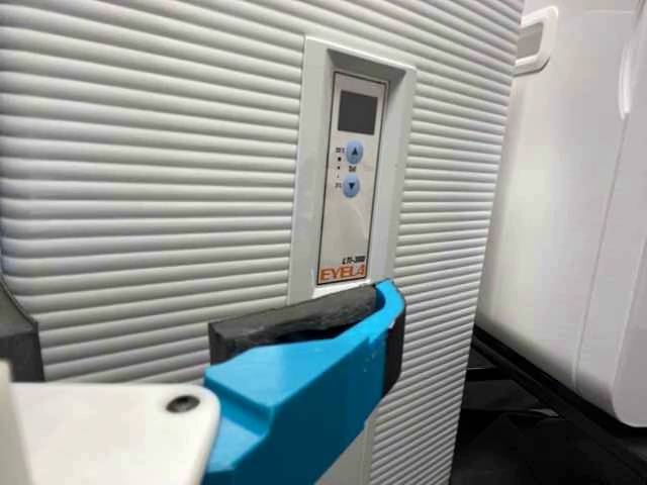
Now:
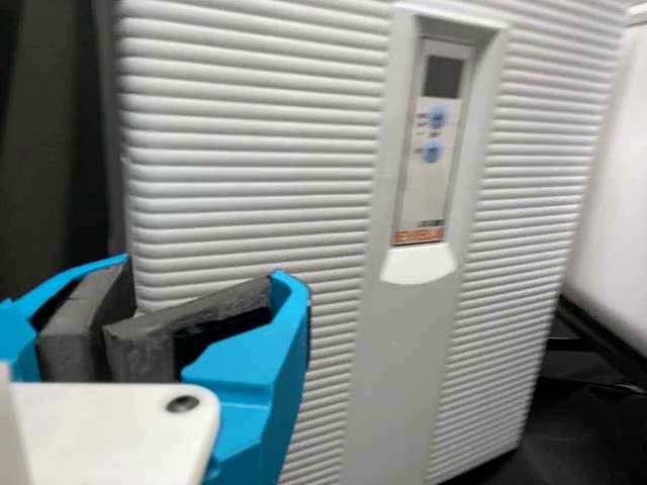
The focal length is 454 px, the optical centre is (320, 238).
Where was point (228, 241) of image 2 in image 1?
[130, 286]
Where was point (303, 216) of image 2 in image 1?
[218, 254]
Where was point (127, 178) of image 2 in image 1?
[2, 214]
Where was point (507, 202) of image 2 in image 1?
[424, 236]
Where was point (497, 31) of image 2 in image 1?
[406, 72]
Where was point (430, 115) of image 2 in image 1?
[346, 150]
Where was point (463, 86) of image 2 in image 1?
[377, 122]
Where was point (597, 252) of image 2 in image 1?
[506, 283]
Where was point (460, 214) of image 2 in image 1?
[381, 250]
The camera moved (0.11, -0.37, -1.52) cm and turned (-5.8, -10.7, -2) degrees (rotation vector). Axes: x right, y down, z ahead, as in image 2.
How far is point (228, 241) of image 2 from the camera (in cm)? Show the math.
Match in image 1: (130, 286)
Lens distortion: small
Without the rotation = (130, 286) rotated by (5.8, 10.7, 2) degrees = (223, 234)
Parallax in y = 234 - 241 = -7 px, too small to triangulate
Depth by eye ≈ 21.2 cm
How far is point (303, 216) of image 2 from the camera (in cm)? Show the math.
Match in image 1: (218, 254)
Lens distortion: small
Without the rotation = (218, 254) rotated by (5.8, 10.7, 2) degrees = (305, 206)
Parallax in y = 206 - 216 = -10 px
Pixels from centre = 206 - 238 = -32 px
Depth = (focal length · move down - pixels from centre · move ahead) / parallax = (454 · (-0.37) - (-32) · (-1.52)) / (-10) = (-167.98 - 48.64) / (-10) = -216.62 / (-10) = 21.7 cm
